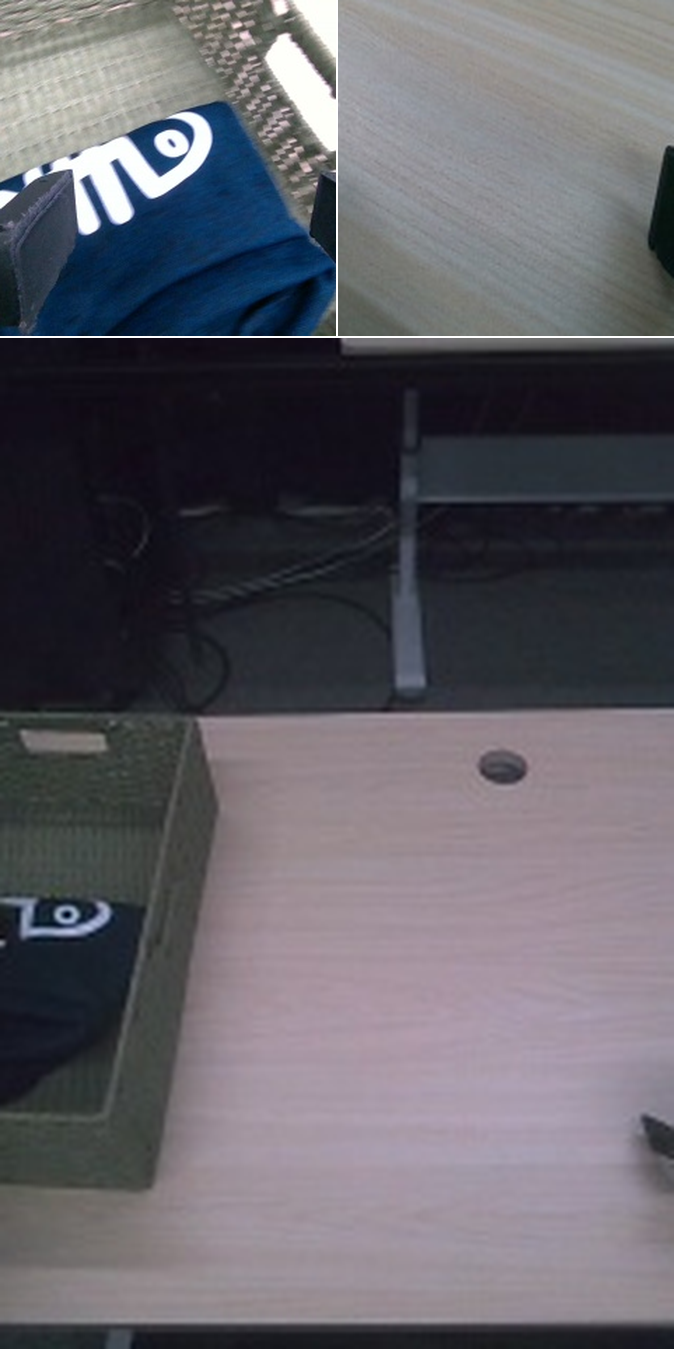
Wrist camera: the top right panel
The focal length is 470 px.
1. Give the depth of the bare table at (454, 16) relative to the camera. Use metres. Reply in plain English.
From where the picture was taken, the bare table at (454, 16) is about 0.131 m away.
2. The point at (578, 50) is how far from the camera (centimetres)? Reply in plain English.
Looking through the camera, the point at (578, 50) is about 13.2 cm away.
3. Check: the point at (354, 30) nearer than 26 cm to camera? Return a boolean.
True
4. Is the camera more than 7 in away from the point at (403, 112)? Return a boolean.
False
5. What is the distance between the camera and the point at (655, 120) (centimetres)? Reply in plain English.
The estimated depth of the point at (655, 120) from the camera is 12.6 cm.
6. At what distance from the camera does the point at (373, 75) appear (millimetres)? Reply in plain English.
Relative to the camera, the point at (373, 75) sits at a depth of 119 mm.
